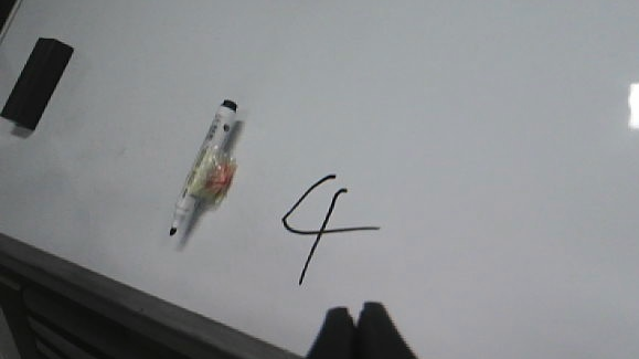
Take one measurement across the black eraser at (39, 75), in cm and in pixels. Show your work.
Real size ≈ 11.9 cm
Endpoints: (16, 123), (58, 40)
Size in the image = √((58 - 16)² + (123 - 40)²) = 93 px
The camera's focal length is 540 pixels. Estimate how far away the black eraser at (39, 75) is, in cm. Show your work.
Depth = focal length × real size / size in the image = 540 × 11.9 / 93 = 69.1 cm
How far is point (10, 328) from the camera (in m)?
0.932
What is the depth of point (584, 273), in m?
0.299
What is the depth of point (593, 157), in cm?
31.8
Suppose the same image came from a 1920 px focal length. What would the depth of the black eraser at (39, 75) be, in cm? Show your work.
Depth = focal length × real size / size in the image = 1920 × 11.9 / 93 = 245.7 cm
